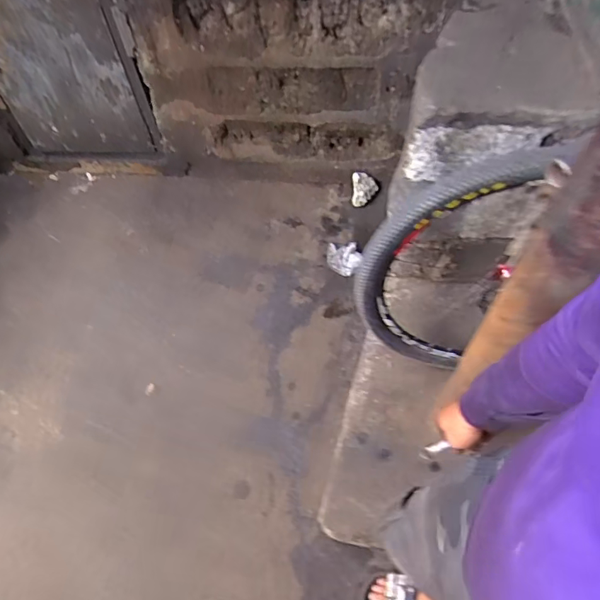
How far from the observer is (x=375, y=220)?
1780 mm

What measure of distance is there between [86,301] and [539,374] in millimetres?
1552

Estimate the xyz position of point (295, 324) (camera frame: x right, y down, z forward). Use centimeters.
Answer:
(-1.6, 8.2, 157.3)

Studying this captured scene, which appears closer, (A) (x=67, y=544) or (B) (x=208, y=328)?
(A) (x=67, y=544)

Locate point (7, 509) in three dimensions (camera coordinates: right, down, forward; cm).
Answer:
(-84.4, 60.4, 134.3)

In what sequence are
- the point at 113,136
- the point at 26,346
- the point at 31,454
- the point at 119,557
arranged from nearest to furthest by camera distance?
1. the point at 119,557
2. the point at 31,454
3. the point at 26,346
4. the point at 113,136

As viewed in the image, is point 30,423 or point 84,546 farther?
point 30,423

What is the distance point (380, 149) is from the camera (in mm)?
1727

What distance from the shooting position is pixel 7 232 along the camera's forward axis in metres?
1.842

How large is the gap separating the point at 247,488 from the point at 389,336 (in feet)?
1.985

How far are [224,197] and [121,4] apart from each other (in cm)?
73.4

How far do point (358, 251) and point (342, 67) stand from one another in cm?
60.0

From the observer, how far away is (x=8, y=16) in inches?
56.27

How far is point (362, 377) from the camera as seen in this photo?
1.319m

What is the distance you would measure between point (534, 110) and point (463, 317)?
59.2 centimetres

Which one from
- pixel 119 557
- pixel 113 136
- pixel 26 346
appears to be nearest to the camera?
pixel 119 557

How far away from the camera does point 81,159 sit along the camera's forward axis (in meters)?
1.869

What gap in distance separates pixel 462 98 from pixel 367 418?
79.8 cm

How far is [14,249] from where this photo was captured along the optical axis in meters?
1.785

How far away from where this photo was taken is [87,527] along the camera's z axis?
1.284 metres

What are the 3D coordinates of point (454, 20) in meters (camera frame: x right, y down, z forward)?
(0.348, -0.629, 1.048)

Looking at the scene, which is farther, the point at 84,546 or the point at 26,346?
the point at 26,346

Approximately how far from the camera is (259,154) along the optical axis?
5.932 feet
